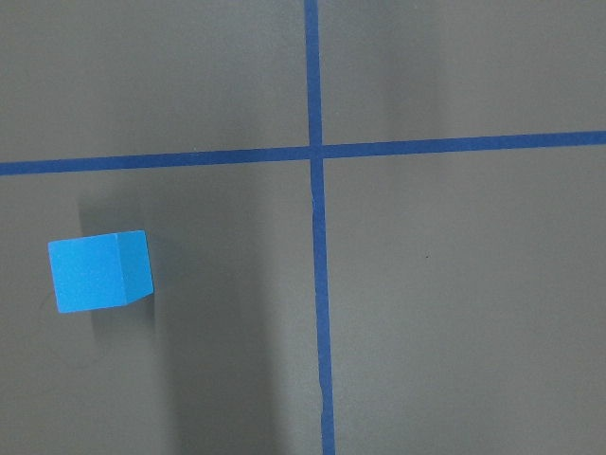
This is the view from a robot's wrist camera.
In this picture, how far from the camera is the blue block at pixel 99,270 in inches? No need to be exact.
12
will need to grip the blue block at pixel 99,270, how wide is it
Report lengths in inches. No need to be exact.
3
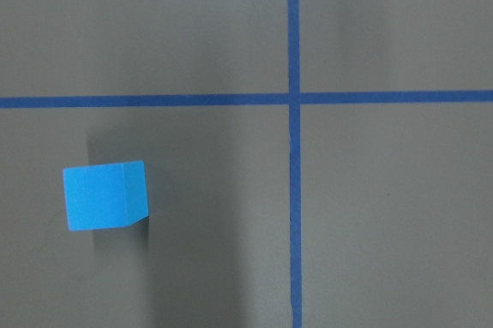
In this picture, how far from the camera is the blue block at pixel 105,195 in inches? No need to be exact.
12
